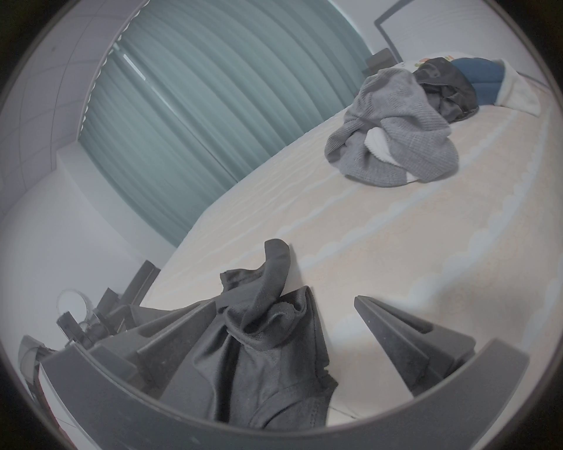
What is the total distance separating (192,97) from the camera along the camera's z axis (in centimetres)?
96.4

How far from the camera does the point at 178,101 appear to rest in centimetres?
97.0

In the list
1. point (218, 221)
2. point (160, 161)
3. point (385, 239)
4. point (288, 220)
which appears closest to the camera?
point (385, 239)

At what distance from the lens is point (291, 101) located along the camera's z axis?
101.4cm

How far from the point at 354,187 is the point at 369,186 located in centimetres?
2.1

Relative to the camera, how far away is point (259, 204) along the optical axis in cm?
39.4

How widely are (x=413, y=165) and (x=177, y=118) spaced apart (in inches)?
68.67

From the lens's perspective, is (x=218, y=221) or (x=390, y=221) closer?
(x=390, y=221)

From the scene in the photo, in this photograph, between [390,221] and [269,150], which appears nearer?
[390,221]

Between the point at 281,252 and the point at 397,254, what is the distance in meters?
0.113

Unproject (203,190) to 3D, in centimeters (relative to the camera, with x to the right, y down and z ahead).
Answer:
(-86.3, -38.7, 154.5)

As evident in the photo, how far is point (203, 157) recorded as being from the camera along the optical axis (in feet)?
4.333

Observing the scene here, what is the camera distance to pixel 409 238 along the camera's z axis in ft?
0.336

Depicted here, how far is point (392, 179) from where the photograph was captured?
0.480 ft

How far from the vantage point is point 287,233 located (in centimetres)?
22.1

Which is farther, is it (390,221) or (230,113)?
(230,113)

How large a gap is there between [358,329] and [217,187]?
167.9cm

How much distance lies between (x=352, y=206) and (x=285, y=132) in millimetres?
1267

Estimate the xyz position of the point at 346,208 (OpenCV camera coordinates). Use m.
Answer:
(0.080, -0.021, 0.177)

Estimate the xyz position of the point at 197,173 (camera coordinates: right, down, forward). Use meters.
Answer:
(-0.875, -0.544, 1.419)

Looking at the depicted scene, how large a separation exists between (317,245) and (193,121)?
1.598 metres

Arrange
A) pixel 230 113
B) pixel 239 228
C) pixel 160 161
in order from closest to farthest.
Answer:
pixel 239 228
pixel 230 113
pixel 160 161

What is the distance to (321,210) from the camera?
0.206 metres
